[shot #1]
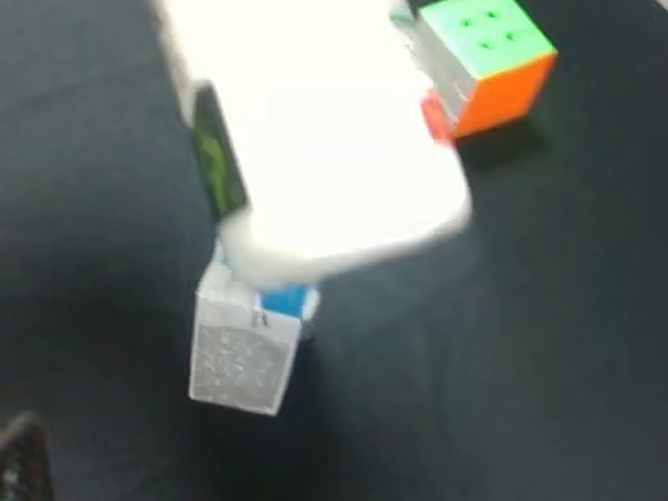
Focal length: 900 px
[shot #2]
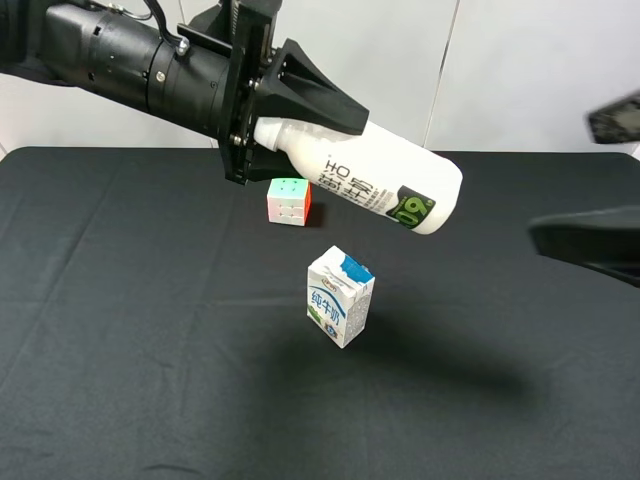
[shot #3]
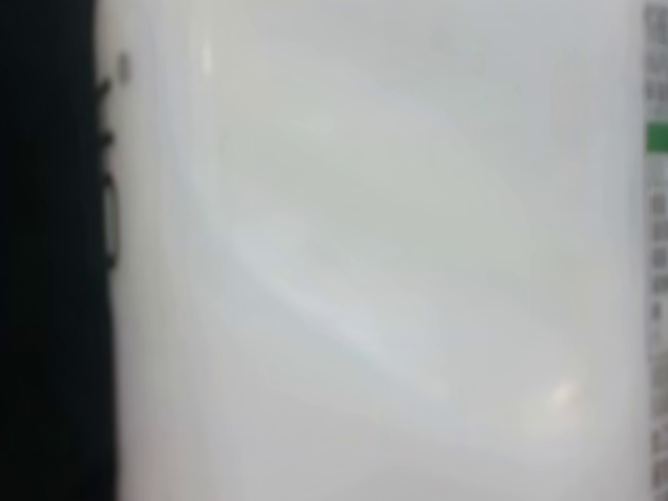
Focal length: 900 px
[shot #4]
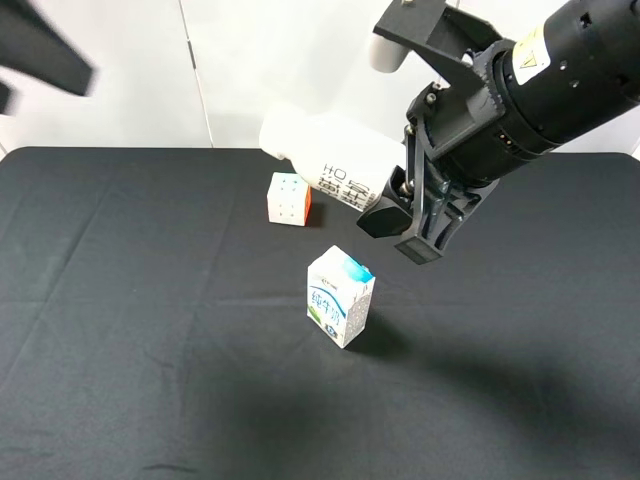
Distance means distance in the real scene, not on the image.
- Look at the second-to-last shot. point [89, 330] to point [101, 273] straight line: 0.8 in
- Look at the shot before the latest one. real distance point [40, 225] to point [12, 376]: 2.2 in
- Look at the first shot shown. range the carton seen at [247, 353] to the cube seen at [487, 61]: 8.4 in
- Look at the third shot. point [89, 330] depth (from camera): 12.9 in
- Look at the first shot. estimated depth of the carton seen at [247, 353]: 14.2 in
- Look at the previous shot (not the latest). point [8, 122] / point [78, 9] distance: 2.0 in
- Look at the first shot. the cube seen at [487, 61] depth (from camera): 18.6 in
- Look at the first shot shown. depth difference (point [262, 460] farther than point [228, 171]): 8.9 in
